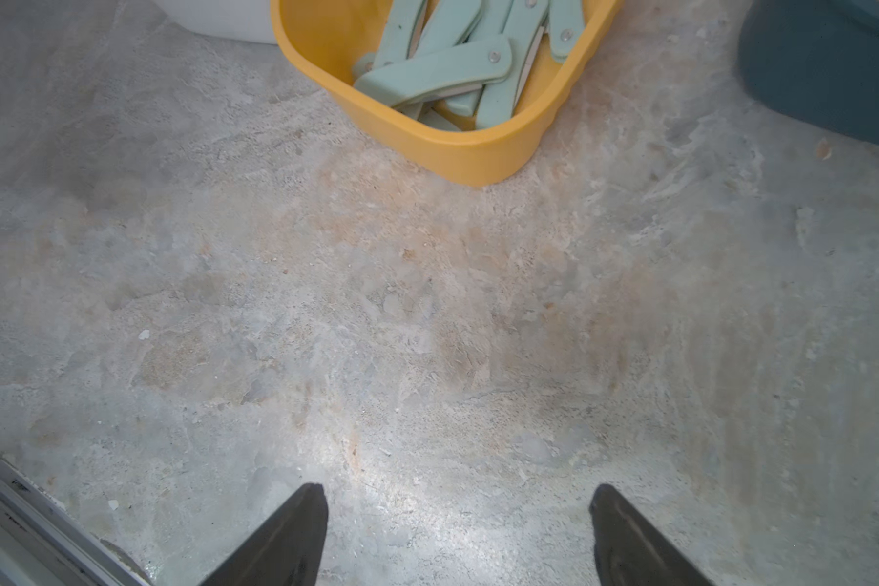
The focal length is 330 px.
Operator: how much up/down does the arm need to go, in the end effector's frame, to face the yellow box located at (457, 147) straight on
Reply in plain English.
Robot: About 82 mm up.
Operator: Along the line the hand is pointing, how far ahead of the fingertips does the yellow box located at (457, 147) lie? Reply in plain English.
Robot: Something like 104 mm.
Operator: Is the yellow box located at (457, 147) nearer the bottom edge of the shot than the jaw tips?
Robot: No.
